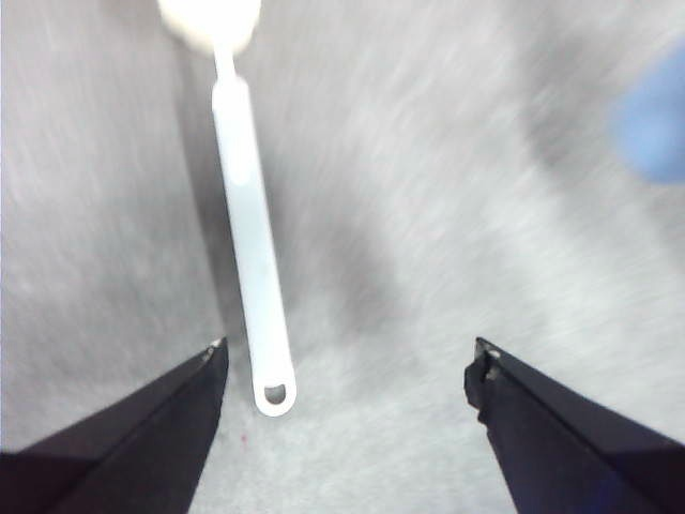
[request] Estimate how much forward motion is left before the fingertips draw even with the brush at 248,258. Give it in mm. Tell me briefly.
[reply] About 110 mm along the axis.
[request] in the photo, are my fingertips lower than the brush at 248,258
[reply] Yes.
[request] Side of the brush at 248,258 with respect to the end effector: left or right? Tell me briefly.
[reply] Left, I think.
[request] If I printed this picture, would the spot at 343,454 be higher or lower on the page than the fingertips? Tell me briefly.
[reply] In the picture, the spot at 343,454 appears lower than the fingertips.
